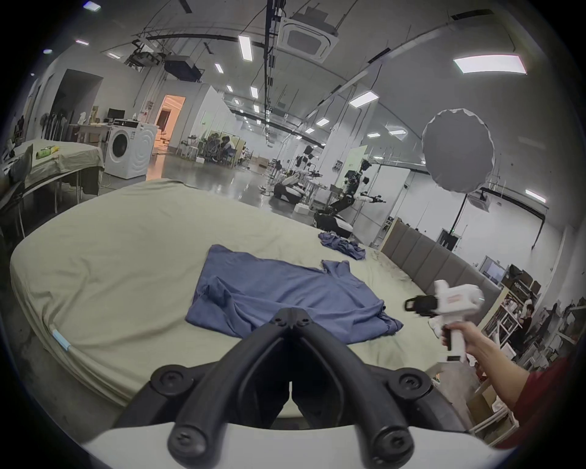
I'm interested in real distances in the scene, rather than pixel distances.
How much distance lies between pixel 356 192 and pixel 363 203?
1014mm

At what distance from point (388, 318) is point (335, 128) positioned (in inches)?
269.77

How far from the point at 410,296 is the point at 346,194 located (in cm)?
239.8

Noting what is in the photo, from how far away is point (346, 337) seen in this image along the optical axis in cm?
39.6

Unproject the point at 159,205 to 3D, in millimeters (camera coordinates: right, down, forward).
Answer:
(-598, -135, 620)

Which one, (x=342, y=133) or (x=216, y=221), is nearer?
(x=216, y=221)

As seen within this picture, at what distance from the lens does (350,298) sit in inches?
23.28

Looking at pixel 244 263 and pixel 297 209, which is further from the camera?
pixel 297 209

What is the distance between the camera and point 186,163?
13.785 ft

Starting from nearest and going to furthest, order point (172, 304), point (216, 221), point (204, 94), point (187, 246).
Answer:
point (172, 304), point (187, 246), point (216, 221), point (204, 94)

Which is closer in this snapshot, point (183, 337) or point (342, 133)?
point (183, 337)

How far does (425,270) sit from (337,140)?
20.152 feet

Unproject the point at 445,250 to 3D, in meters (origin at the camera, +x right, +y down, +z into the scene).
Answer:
(1.082, 0.107, 0.911)

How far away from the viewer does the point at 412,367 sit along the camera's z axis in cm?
33.8

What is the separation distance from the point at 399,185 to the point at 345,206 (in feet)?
3.705

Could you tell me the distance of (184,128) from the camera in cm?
500.0

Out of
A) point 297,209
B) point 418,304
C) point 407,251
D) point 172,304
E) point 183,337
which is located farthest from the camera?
point 297,209

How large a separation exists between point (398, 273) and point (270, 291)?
1.075 m

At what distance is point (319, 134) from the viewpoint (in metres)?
7.352

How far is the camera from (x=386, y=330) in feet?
1.477

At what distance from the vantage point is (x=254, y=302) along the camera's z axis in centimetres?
39.5

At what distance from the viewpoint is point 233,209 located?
963 millimetres

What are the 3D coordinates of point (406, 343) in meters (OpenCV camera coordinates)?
(0.391, 0.376, 0.437)
